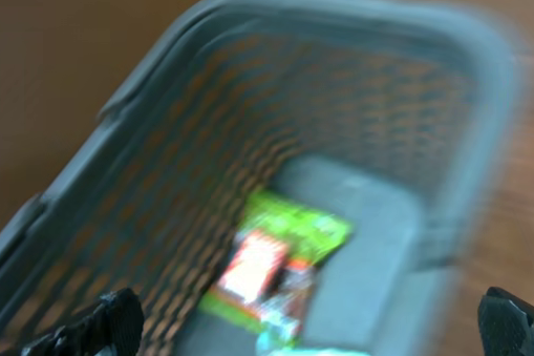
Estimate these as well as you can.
Give the depth of the grey basket at pixel 328,100 relative to the camera. Reply in plain English.
Around 36.8 centimeters.
Need the left-right offset of the grey basket at pixel 328,100 wrt the fingertips. Reply in plain English.
Around 1.7 centimeters to the right.
